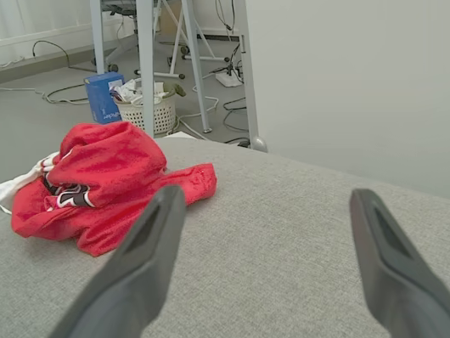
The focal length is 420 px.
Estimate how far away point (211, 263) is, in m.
0.331
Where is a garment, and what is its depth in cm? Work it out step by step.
Pixel: (96, 188)
Edges: (14, 230), (161, 151)
Size in the image = √((161 − 14)² + (230 − 151)²) = 167 px
Physical size ≈ 13.9 cm
Distance from the camera = focal length × physical size / size in the image = 420 × 13.9 / 167 = 35.0 cm
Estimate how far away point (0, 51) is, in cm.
279.0
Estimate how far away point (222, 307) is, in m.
0.288
